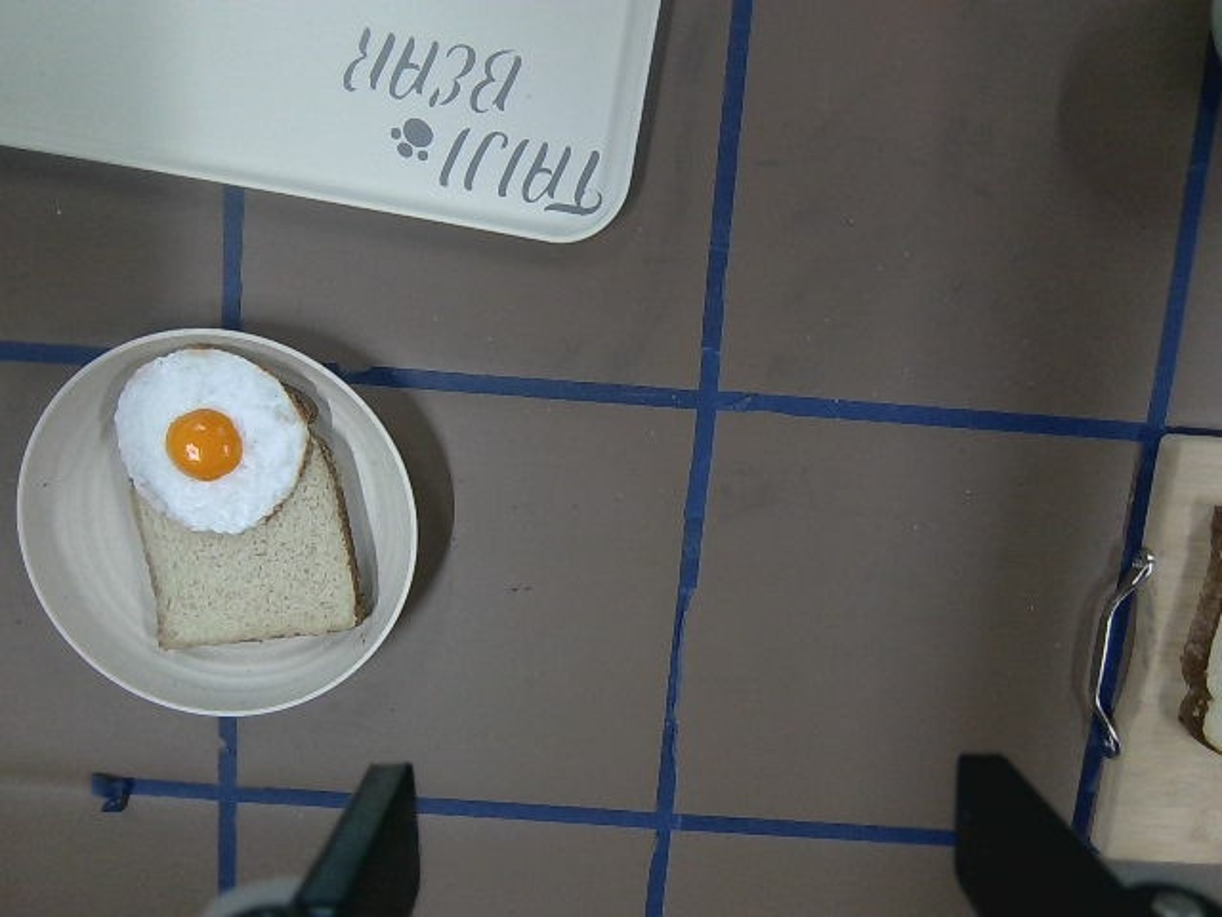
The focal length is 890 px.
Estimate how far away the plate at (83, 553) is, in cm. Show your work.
Physical span ≈ 19.8 cm
Edges: (72, 378), (360, 665)
Span in the image = √((360 - 72)² + (665 - 378)²) = 407 px
Depth = focal length × physical span / span in the image = 890 × 19.8 / 407 = 43.3 cm
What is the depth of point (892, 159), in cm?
44.3
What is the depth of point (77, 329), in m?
0.453
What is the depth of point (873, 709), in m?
0.491
